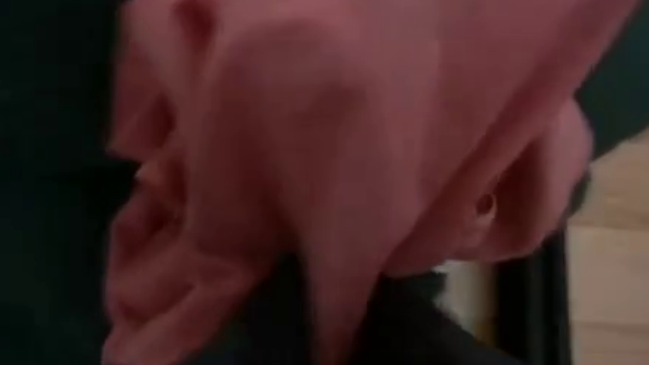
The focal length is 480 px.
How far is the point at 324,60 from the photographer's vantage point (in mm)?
77

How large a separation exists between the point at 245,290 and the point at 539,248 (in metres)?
0.18

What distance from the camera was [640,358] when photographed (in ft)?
0.80

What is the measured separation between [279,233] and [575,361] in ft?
0.66

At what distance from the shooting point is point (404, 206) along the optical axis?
87mm

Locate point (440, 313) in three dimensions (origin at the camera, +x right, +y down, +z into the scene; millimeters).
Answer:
(18, 21, 77)

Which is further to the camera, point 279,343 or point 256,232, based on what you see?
point 256,232

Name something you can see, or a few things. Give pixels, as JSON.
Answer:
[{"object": "pink garment", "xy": [392, 114]}]

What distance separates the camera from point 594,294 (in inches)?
9.47

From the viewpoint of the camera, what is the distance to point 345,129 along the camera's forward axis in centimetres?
8.0

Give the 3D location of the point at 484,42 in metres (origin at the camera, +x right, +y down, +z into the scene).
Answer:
(0.029, -0.025, 0.091)

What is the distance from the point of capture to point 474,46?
90mm

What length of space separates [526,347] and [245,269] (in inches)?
6.88

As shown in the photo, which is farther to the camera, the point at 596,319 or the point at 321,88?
the point at 596,319

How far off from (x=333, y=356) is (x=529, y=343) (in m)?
0.17

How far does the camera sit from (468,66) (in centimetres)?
9.0

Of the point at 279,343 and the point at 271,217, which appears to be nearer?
the point at 279,343

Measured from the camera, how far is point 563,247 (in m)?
0.24
